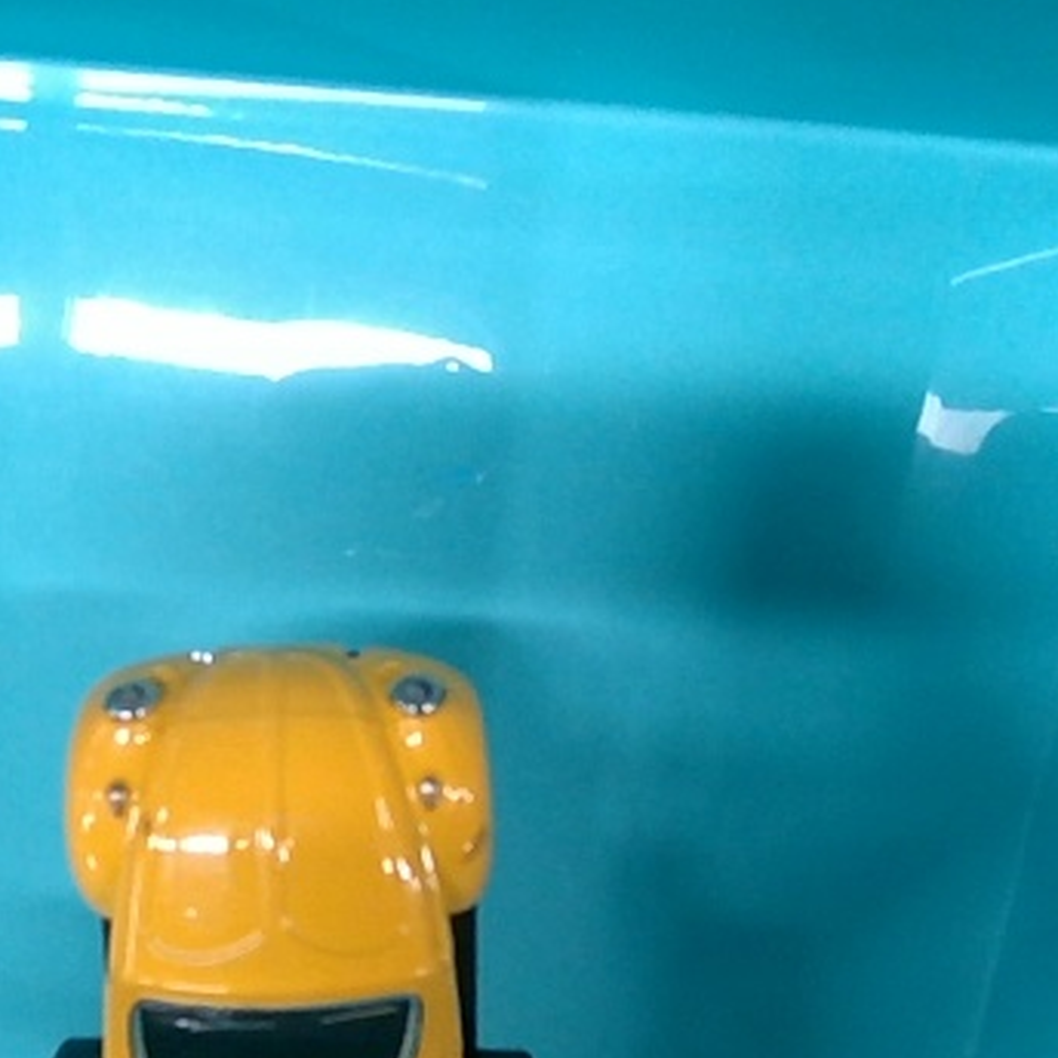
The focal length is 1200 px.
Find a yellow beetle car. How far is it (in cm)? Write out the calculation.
Location: (278, 998)
Endpoints: (107, 1039), (473, 1037)
Size in the image = √((473 - 107)² + (1039 - 1037)²) = 366 px
Actual size ≈ 3.9 cm
Depth = focal length · actual size / size in the image = 1200 · 3.9 / 366 = 12.8 cm
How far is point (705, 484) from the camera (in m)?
0.19
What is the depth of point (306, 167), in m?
0.18
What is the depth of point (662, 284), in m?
0.18
